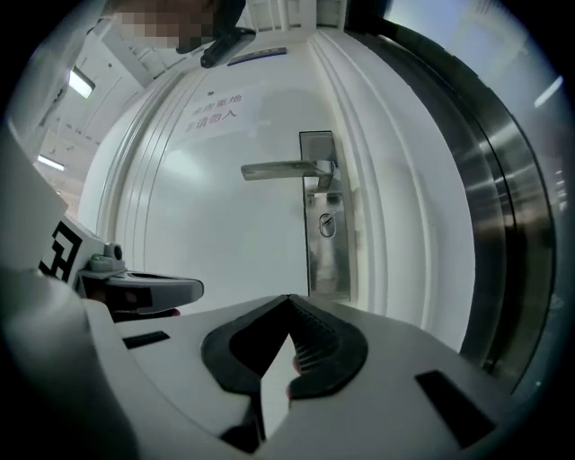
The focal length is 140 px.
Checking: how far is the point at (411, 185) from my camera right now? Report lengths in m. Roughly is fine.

~0.17 metres

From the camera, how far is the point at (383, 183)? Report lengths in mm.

~184 millimetres

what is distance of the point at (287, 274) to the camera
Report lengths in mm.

~218 millimetres

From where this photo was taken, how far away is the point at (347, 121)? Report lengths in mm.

~216 millimetres

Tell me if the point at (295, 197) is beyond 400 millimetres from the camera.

No

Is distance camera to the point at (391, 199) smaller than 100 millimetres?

No

